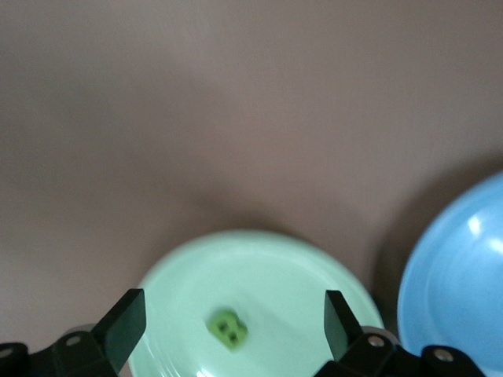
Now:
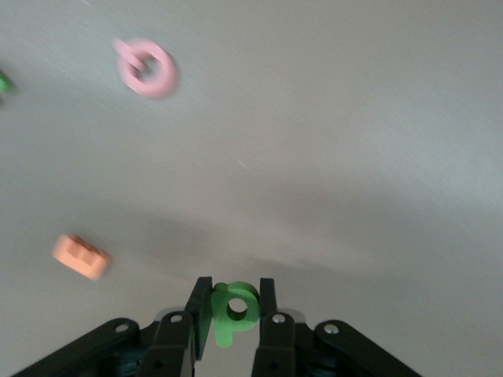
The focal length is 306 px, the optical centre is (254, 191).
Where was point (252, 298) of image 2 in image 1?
moved
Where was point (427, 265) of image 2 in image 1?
[225, 14]
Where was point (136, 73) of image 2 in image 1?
out of view
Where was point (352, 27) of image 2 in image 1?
out of view
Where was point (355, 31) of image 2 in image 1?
out of view
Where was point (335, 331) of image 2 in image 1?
on the gripper
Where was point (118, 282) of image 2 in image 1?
out of view
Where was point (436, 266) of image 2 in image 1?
[233, 19]
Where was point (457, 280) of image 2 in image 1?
[251, 42]
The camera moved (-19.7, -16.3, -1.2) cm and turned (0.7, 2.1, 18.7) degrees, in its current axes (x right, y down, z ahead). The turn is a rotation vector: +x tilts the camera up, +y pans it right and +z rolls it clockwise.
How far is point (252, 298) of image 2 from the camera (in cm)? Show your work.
Same point in image 1: it moved, so can't triangulate
Depth ≈ 14.6 cm
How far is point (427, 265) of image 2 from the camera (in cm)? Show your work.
Same point in image 1: (225, 14)
Lens distortion: small
Corrected for the turn = (225, 14) rotated by (-0.7, -2.1, -18.7) degrees = (159, 38)
Disparity in x = 159 - 427 = -268 px
Pixels from centre = 159 - 254 = -95 px
Depth = (focal length × move right - pixels from centre × move ahead) / disparity = (306 × (-19.7) - (-95) × (-1.2)) / (-268) = (-6028.2 - 114) / (-268) = -6142.2 / (-268) = 22.9 cm
